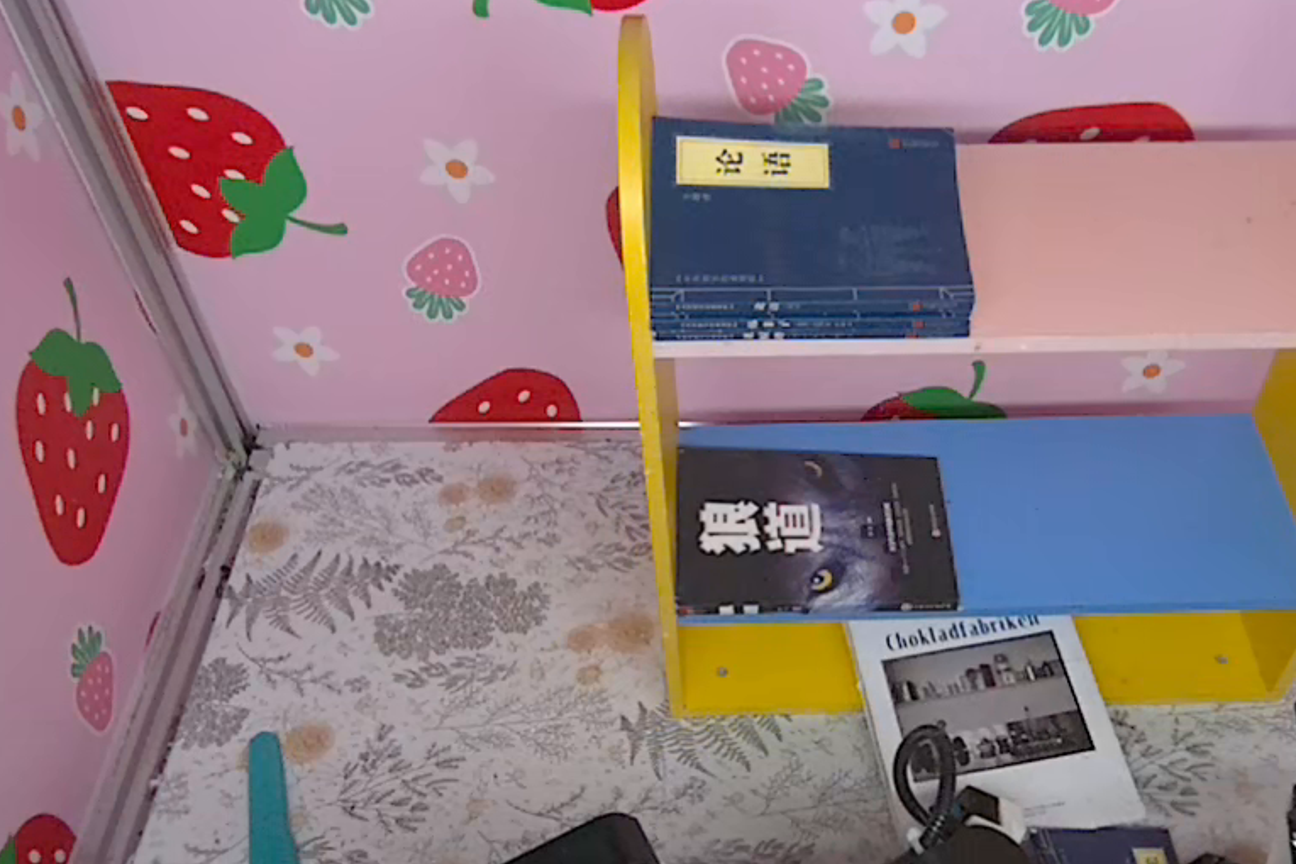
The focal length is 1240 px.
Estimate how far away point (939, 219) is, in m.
0.736
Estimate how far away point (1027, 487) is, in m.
1.003
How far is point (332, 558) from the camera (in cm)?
114.1
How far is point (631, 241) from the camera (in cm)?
67.2
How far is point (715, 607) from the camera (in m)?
0.919
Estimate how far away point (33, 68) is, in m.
0.939
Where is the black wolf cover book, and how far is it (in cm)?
(764, 531), 95.4 cm
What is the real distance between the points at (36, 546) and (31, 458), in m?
0.069
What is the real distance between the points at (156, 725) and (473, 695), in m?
0.281
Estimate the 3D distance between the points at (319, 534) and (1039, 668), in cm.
67.1
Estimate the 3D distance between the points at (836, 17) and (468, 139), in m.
0.323
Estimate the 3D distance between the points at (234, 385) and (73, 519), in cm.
26.5
